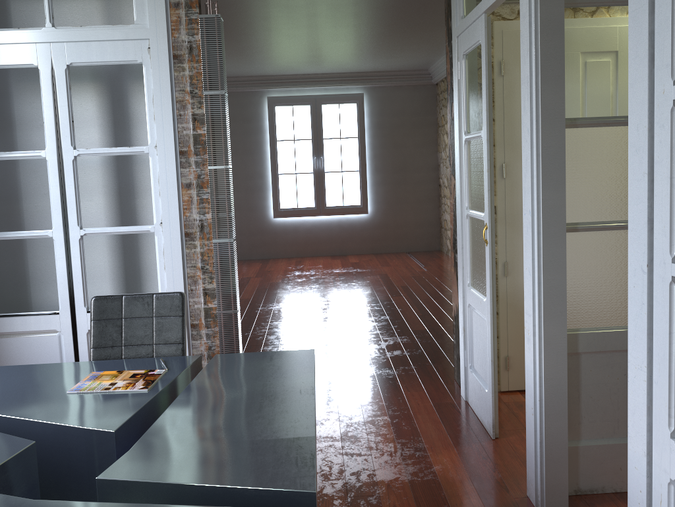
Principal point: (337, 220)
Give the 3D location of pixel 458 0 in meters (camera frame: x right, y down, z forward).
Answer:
(0.69, -1.26, 3.34)

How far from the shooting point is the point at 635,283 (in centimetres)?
160

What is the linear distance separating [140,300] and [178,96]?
1.13m

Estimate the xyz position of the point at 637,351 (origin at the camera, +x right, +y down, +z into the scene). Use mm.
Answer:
(824, 358, 1601)

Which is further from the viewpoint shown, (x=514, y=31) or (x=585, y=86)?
(x=514, y=31)

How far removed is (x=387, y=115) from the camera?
9716mm

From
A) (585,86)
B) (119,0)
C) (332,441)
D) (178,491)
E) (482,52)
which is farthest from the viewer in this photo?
(119,0)

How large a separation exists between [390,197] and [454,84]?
20.9ft

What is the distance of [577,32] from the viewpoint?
2.37 m

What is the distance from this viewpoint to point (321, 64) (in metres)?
8.64

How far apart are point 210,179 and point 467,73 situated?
1.54 metres

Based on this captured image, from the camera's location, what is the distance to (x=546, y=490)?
2.42 m

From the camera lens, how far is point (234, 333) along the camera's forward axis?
323cm

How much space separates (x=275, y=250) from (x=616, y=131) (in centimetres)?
778

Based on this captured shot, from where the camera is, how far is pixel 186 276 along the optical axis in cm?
323

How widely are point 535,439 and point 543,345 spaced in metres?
0.41

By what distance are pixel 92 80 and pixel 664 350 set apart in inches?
127

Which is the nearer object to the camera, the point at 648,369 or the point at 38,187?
the point at 648,369

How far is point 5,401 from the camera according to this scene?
6.98 ft

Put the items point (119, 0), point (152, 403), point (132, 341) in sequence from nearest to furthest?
point (152, 403) → point (132, 341) → point (119, 0)

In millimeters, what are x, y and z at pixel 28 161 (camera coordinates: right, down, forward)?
(-1849, -354, 3487)

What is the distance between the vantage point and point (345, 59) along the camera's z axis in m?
8.35

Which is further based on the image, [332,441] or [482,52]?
[332,441]
